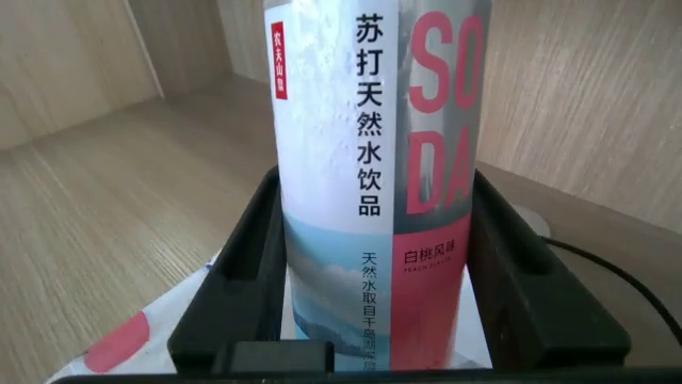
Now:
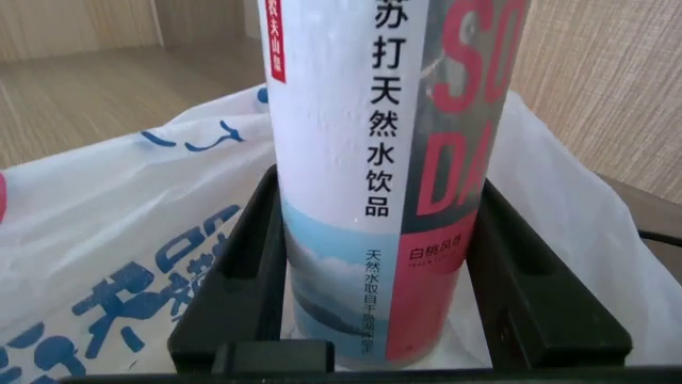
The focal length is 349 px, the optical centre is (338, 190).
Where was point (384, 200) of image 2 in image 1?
moved
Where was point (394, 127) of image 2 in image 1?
moved
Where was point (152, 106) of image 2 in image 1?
[174, 171]
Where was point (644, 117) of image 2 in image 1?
[558, 140]
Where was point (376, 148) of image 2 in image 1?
moved
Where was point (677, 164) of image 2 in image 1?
[585, 174]
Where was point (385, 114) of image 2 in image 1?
moved
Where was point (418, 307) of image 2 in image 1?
on the gripper
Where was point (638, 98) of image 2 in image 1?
[553, 126]
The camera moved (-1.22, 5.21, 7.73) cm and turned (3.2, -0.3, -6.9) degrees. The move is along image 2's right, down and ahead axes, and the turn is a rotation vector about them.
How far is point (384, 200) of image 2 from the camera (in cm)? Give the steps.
Same point in image 1: it moved, so can't triangulate
Depth by eye: about 7.4 cm
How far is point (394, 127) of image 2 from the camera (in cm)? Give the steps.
Same point in image 1: it moved, so can't triangulate
Depth by eye: about 6.5 cm
